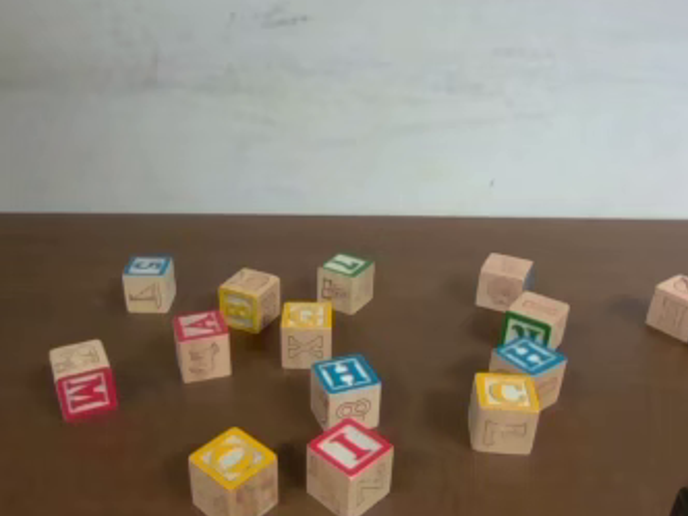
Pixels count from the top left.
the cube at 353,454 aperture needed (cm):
4
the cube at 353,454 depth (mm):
312
